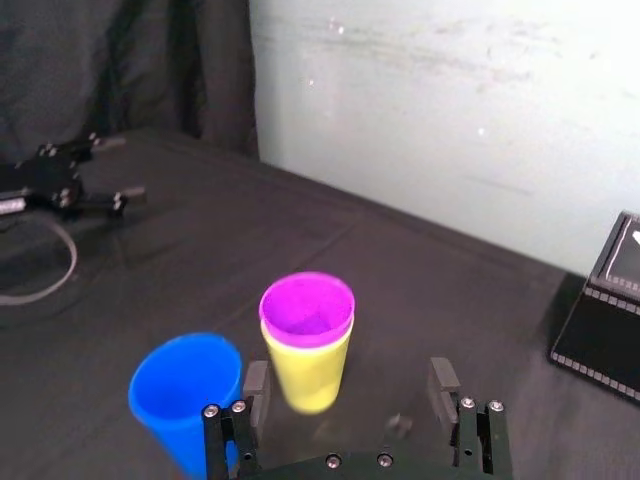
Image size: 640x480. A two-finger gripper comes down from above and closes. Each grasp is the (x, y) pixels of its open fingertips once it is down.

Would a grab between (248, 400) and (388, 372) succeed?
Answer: No

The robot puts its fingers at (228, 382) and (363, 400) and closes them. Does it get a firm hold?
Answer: No

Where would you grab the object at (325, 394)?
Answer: [[248, 336], [367, 329]]

